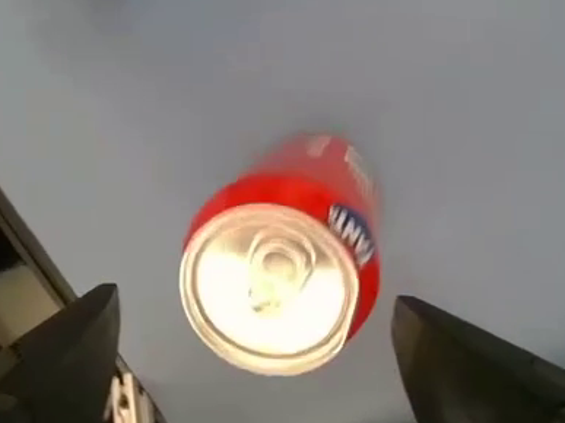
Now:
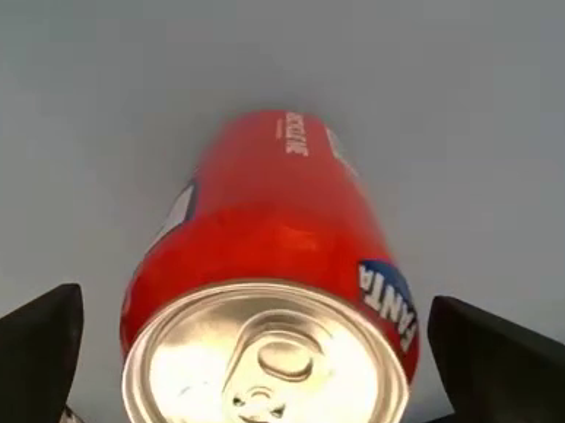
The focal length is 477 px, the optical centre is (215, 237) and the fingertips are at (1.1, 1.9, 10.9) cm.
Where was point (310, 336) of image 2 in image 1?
[296, 248]
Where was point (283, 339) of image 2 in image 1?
[279, 250]
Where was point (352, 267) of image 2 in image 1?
[326, 206]
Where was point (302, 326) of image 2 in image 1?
[291, 241]
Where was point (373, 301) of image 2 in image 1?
[337, 225]
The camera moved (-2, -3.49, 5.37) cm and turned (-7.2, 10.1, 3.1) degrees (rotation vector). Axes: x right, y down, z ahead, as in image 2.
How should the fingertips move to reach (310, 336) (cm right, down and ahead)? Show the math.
Match in image 1: (296, 248)
Lens distortion: small
Corrected for the turn = (296, 248) rotated by (7.2, -10.1, -3.1) degrees = (210, 186)
Parallax in y = 186 − 336 = -150 px
Pixels from centre = 186 − 237 = -51 px
Depth = (focal length × move down − pixels from centre × move ahead) ÷ parallax = (477 × (-3.49) − (-51) × 5.37) ÷ (-150) = (-1664.73 − (-273.87)) ÷ (-150) = -1390.86 ÷ (-150) = 9.3 cm
Right of the camera = (x − centre x) × depth ÷ focal length = (310 − 215) × 9.3 ÷ 477 = 1.9 cm
Down from the camera = (y − centre y) × depth ÷ focal length = (336 − 237) × 9.3 ÷ 477 = 1.9 cm
Offset = (right, down, depth) − fingertips = (1.9, 1.9, 9.3) − (1.1, 1.9, 10.9) = (0.8, 0.0, -1.6) cm
Between the fingers? yes
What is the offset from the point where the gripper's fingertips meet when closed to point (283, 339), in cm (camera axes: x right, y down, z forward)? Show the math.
Match in image 1: (279, 250)
Lens distortion: small
Corrected for the turn = (279, 250) rotated by (7.2, -10.1, -3.1) degrees = (194, 189)
Parallax in y = 189 − 339 = -150 px
Pixels from centre = 189 − 237 = -48 px
Depth = (focal length × move down − pixels from centre × move ahead) ÷ parallax = (477 × (-3.49) − (-48) × 5.37) ÷ (-150) = (-1664.73 − (-257.76)) ÷ (-150) = -1406.97 ÷ (-150) = 9.4 cm
Right of the camera = (x − centre x) × depth ÷ focal length = (283 − 215) × 9.4 ÷ 477 = 1.3 cm
Down from the camera = (y − centre y) × depth ÷ focal length = (339 − 237) × 9.4 ÷ 477 = 2.0 cm
Offset = (right, down, depth) − fingertips = (1.3, 2.0, 9.4) − (1.1, 1.9, 10.9) = (0.2, 0.1, -1.5) cm
Between the fingers? yes
